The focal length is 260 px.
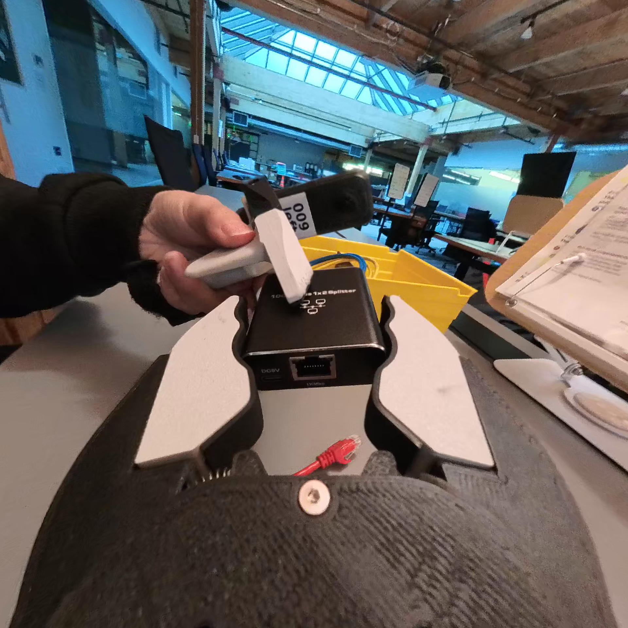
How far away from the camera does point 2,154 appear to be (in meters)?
0.600

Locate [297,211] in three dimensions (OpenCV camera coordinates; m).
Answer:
(-0.014, -0.089, 0.229)

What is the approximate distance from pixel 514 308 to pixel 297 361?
0.366 m

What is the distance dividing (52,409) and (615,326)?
51.0 cm

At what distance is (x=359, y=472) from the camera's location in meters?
0.208

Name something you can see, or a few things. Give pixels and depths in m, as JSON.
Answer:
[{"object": "yellow plastic bin", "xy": [424, 292], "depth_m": 0.354}, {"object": "pale grey tabletop", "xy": [68, 357], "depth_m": 0.247}, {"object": "small black metal switch box", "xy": [314, 331], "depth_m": 0.091}]

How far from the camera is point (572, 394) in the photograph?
0.366m

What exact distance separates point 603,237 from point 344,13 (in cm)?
574.7

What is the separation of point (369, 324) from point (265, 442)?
0.168m

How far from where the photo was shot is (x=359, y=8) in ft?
12.806

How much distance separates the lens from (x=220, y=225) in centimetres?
14.9

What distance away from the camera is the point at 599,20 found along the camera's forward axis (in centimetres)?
337.2

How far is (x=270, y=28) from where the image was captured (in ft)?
15.663

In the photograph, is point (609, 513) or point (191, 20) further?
point (191, 20)

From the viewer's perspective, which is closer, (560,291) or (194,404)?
(194,404)

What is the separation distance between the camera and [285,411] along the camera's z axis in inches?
9.67

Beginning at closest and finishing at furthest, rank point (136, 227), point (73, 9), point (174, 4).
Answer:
point (136, 227)
point (73, 9)
point (174, 4)

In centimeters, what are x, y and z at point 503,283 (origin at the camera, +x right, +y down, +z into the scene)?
(27.8, -4.5, 38.7)
